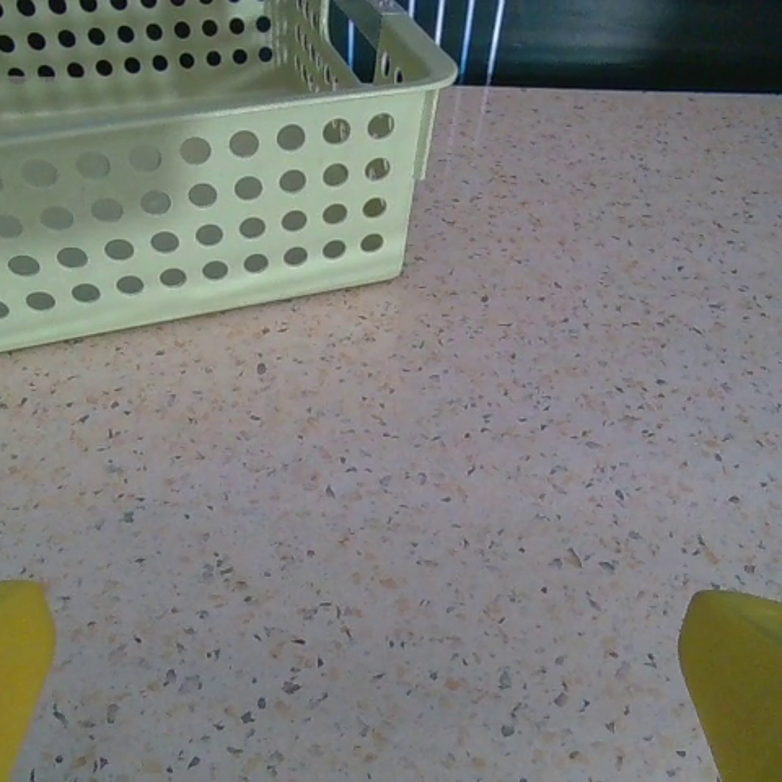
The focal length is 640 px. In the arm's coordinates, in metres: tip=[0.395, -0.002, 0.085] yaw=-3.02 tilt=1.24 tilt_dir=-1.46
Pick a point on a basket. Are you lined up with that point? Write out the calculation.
Basket: pixel (59, 170)
Going straight down, the gripper lands at: (349, 756)
Gap right in the image ≈ -0.089 m
Gap up in the image ≈ 0.129 m
Image right, in the arm's axes = (cos(yaw), sin(yaw)) = (cos(-3.02), sin(-3.02)) = (-0.993, -0.121)
Image up, in the arm's axes = (-sin(yaw), cos(yaw)) = (0.121, -0.993)
Move = gap right * image right + gap up * image up = -0.089 * (-0.993, -0.121) + 0.129 * (0.121, -0.993) = (0.104, -0.117) m
Goal = tip + move = (0.395, -0.002) + (0.104, -0.117) = (0.499, -0.119) m
Distance to move = sqrt(0.104^2 + (-0.117)^2) = 0.157 m
Lined up (within 0.02 m)? 0.157 >= 0.02, so no
